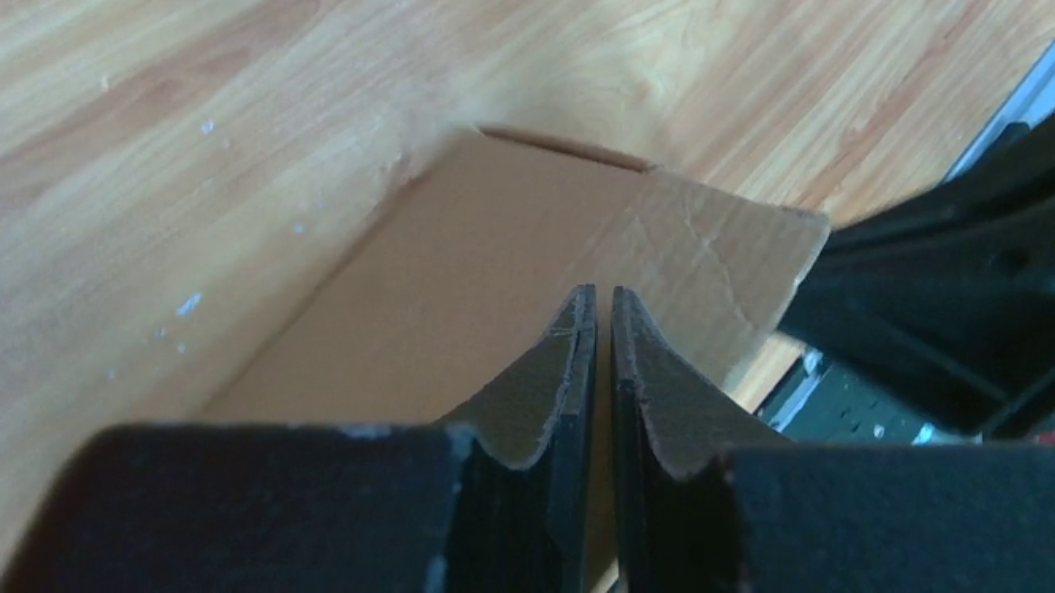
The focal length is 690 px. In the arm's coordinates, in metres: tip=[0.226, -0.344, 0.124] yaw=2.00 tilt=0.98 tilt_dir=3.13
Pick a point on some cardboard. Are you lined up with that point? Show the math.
Cardboard: at (538, 214)
Spot straight below the gripper: (508, 275)
Error right in the image ≈ 0.014 m
Error up in the image ≈ 0.017 m
Image right, in the arm's axes = (cos(yaw), sin(yaw)) = (cos(2.00), sin(2.00)) = (-0.416, 0.909)
Image up, in the arm's axes = (-sin(yaw), cos(yaw)) = (-0.909, -0.416)
Move = error right * image right + error up * image up = 0.014 * (-0.416, 0.909) + 0.017 * (-0.909, -0.416) = (-0.021, 0.006) m
New position = tip + move = (0.226, -0.344) + (-0.021, 0.006) = (0.205, -0.338) m
Length of the move = sqrt((-0.021)^2 + 0.006^2) = 0.022 m
Lined up (within 0.02 m)? 0.022 >= 0.02, so no
